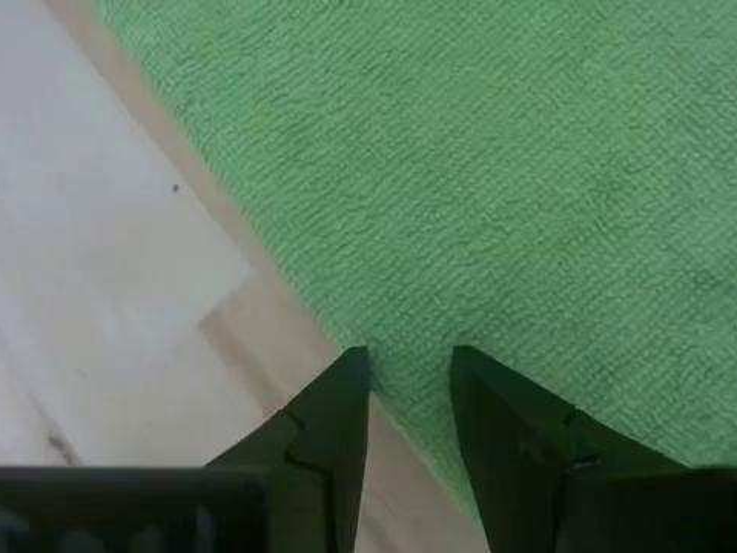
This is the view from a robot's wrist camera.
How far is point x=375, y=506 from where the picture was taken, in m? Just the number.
0.111

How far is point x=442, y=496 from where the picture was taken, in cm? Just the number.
10.8

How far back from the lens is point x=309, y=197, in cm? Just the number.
11.2

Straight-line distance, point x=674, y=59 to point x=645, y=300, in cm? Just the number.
4.8

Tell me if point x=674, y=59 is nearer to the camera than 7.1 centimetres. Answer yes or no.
no

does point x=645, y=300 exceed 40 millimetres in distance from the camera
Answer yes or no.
yes

